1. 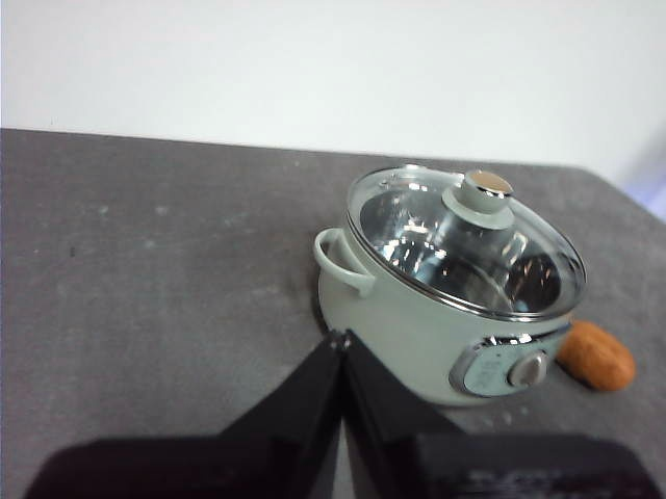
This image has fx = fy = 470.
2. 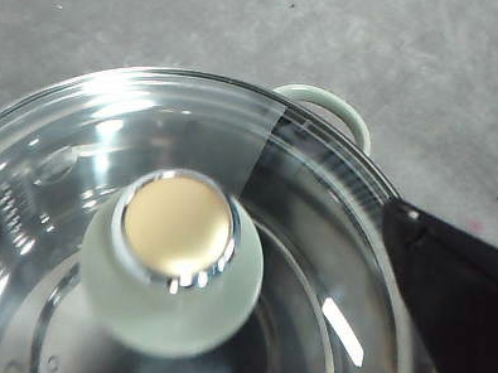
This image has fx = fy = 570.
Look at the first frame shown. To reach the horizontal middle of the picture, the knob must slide left.
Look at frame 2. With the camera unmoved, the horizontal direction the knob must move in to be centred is right.
